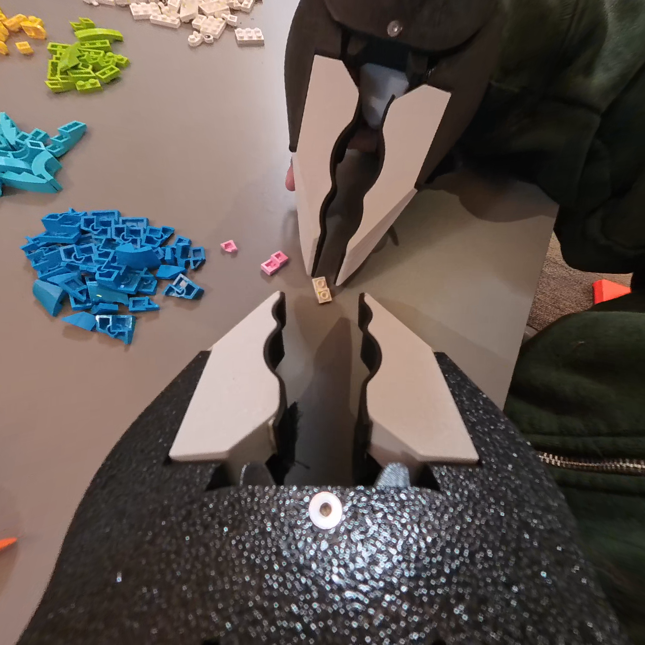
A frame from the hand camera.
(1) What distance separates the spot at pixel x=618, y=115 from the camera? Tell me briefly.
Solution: Measured from the camera, the spot at pixel x=618, y=115 is 178 millimetres away.
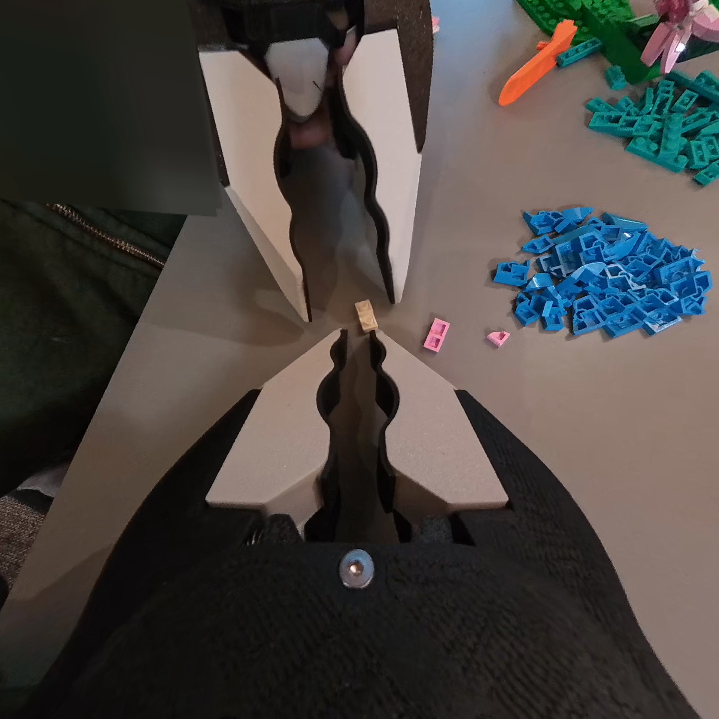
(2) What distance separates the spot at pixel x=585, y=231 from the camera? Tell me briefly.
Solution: Measured from the camera, the spot at pixel x=585, y=231 is 158 millimetres away.
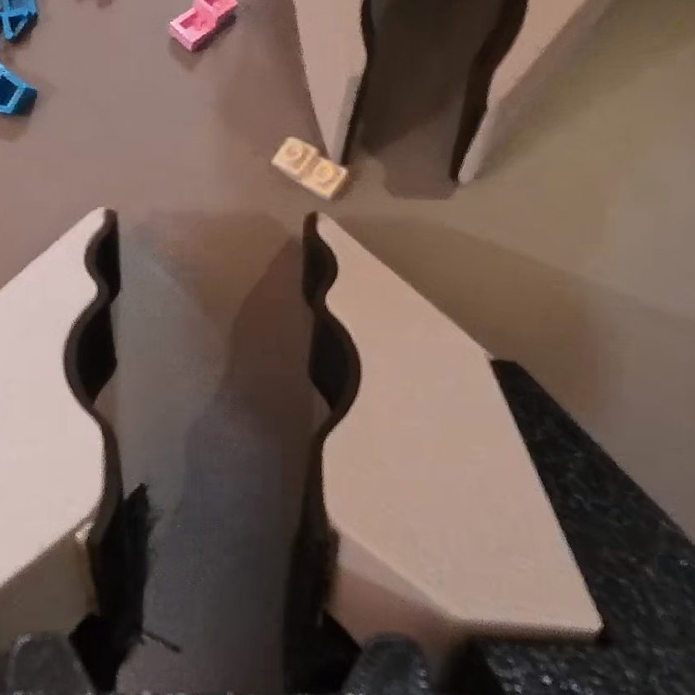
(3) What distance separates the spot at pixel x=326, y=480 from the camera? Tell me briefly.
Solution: Measured from the camera, the spot at pixel x=326, y=480 is 79 millimetres away.
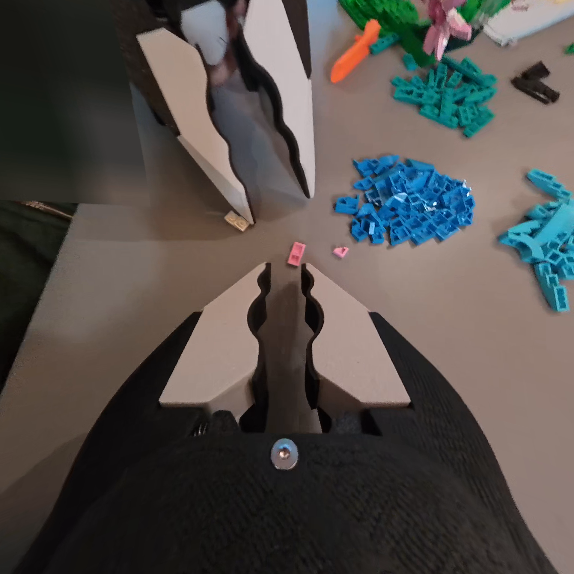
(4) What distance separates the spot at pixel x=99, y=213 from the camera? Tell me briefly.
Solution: Measured from the camera, the spot at pixel x=99, y=213 is 173 millimetres away.
